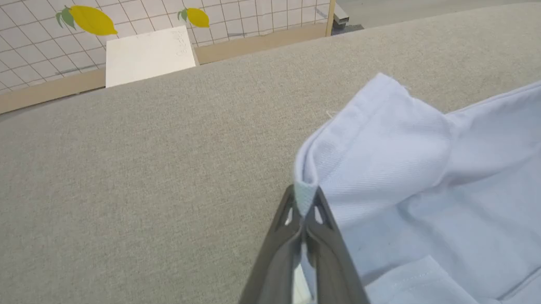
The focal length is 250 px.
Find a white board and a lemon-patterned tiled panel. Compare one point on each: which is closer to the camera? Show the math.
White board: pixel (149, 52), depth: about 65.9 cm
Lemon-patterned tiled panel: pixel (25, 27), depth: about 57.0 cm
Depths: 57.0 < 65.9
Closer: lemon-patterned tiled panel
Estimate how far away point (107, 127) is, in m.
0.276
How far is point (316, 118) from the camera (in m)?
0.280
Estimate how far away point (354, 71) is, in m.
0.323
